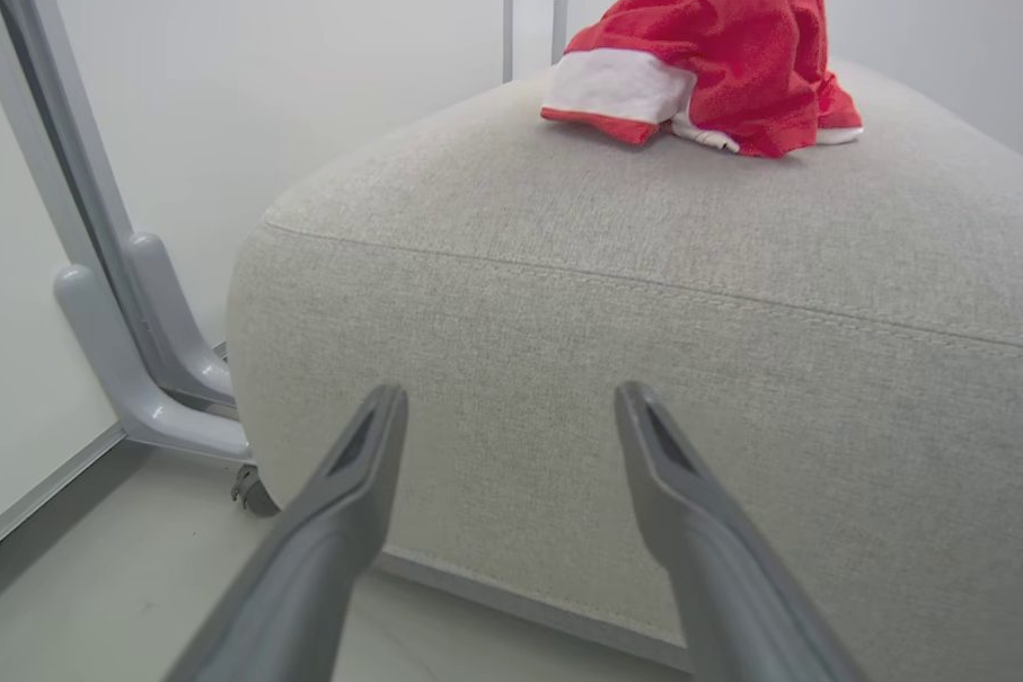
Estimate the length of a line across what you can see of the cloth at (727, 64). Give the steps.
Actual size ≈ 15.6 cm
Edges: (558, 64), (827, 64)
Size in pixels = 827 - 558 = 269 px
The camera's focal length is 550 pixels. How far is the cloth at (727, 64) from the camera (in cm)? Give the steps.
Depth = focal length × actual size / size in pixels = 550 × 15.6 / 269 = 31.9 cm
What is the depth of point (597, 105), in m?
0.329
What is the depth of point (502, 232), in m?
0.282
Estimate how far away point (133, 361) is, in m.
0.554
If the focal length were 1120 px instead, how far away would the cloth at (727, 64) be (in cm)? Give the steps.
Depth = focal length × actual size / size in pixels = 1120 × 15.6 / 269 = 65.0 cm
